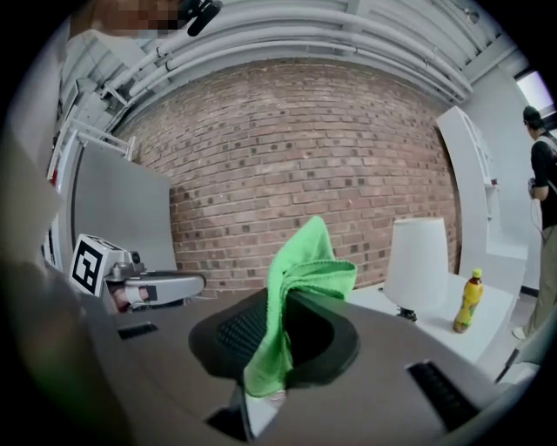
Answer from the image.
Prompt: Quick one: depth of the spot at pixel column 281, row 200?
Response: 65.3 cm

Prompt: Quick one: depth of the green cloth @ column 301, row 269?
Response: 10.4 cm

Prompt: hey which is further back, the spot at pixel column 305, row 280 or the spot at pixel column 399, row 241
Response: the spot at pixel column 399, row 241

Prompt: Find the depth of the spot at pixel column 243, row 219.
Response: 66.0 cm

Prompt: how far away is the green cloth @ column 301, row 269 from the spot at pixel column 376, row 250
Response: 75.8 cm

